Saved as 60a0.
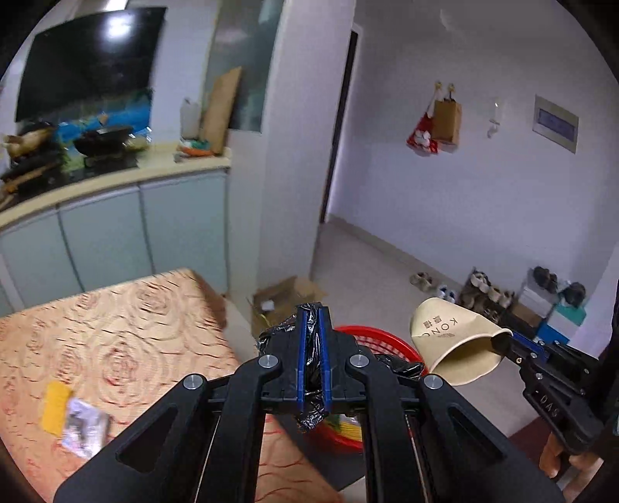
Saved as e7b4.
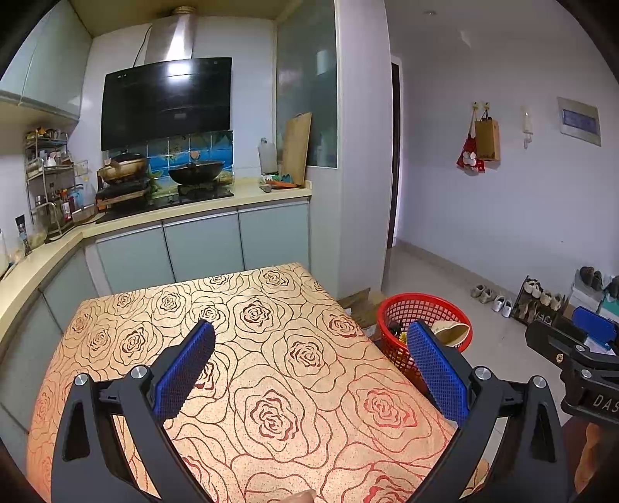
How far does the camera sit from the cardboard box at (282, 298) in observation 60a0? 108.1 centimeters
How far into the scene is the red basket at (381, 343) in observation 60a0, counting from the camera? 36.6 centimeters
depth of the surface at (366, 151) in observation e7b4 96.3 centimeters
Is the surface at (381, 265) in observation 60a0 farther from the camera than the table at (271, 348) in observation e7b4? yes
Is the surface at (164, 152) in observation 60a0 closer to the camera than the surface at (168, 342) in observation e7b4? no
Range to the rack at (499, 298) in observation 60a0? 121.8 centimeters
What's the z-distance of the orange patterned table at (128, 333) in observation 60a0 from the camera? 26.1 centimeters
